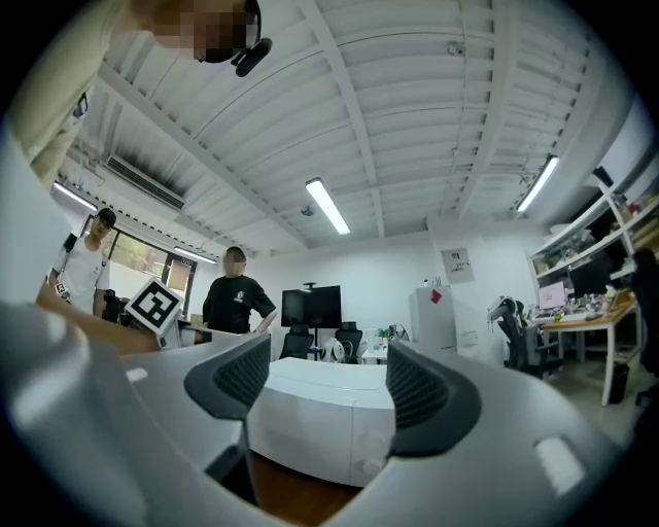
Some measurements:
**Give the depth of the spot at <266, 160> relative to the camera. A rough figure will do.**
1.9 m, roughly.

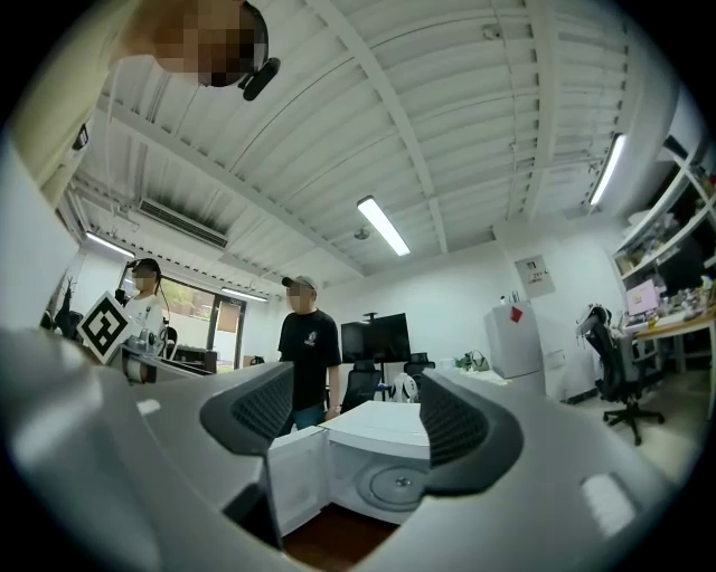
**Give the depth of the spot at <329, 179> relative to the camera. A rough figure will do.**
2.0 m, roughly.

